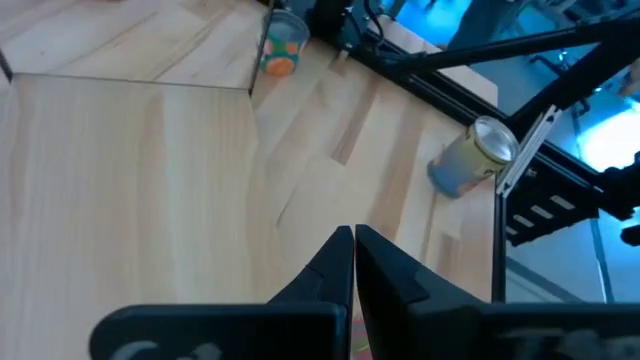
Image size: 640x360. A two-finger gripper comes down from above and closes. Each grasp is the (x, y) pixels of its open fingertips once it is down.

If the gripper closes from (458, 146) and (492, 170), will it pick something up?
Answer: No

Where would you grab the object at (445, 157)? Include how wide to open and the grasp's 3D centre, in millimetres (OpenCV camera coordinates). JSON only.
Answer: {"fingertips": [[457, 126], [504, 177]], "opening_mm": 87, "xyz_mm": [202, -41, 415]}

